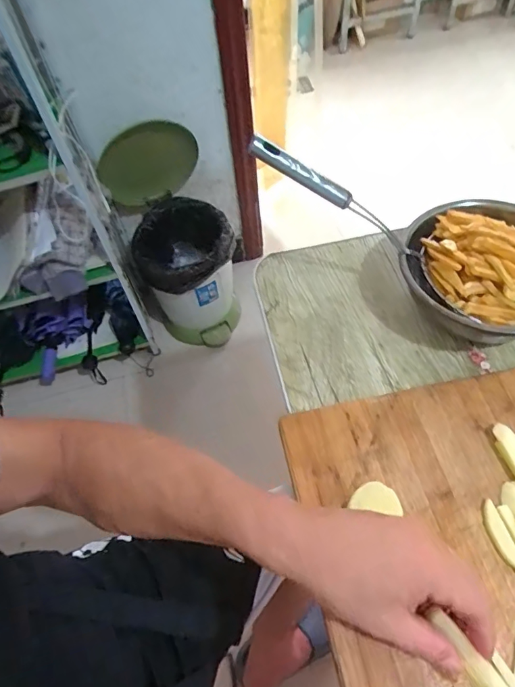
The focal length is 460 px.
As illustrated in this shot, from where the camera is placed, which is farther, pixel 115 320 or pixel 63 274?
pixel 115 320

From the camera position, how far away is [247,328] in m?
1.394

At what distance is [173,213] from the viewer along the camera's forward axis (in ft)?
4.063

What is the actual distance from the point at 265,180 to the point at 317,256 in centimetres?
113.5

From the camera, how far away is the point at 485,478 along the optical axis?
40.2 cm

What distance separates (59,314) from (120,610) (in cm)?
97.0

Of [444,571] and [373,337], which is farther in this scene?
[373,337]

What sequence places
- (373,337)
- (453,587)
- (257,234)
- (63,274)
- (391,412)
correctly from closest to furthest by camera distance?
(453,587), (391,412), (373,337), (63,274), (257,234)

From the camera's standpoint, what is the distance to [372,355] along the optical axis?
0.497 m

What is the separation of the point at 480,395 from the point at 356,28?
7.219ft

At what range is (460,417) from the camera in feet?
1.414

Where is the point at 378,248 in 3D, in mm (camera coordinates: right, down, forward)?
(155, -122, 592)

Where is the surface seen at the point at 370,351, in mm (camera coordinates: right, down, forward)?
(122, 9, 499)

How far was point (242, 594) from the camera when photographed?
555 mm

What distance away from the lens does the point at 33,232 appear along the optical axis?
95.9 centimetres

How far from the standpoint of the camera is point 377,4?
2078mm

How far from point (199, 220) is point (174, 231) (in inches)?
3.15

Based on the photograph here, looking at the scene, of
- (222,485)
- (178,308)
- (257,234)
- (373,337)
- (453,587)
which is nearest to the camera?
(453,587)

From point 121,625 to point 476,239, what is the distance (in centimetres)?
53.0

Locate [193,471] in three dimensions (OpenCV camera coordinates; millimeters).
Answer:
(-50, 100, 358)

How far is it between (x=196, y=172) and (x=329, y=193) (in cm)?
86.0

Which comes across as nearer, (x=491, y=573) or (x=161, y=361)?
(x=491, y=573)

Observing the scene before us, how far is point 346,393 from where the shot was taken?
0.483 meters
